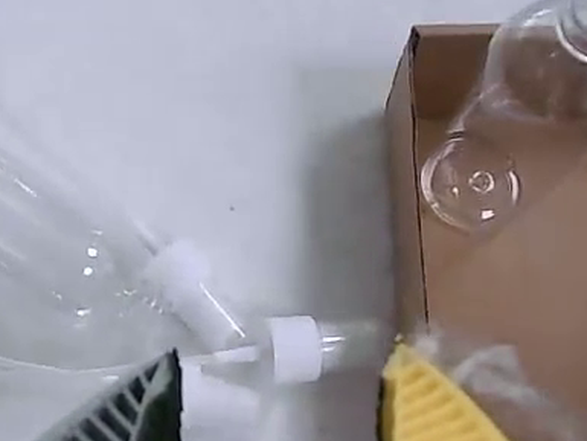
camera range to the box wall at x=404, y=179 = 9.4 inches
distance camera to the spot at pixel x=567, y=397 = 9.5 inches
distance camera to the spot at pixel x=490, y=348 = 9.6 inches
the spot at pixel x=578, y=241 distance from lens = 10.2 inches
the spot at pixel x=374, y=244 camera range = 9.9 inches
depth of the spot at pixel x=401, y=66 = 9.7 inches
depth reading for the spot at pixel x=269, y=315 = 9.3 inches
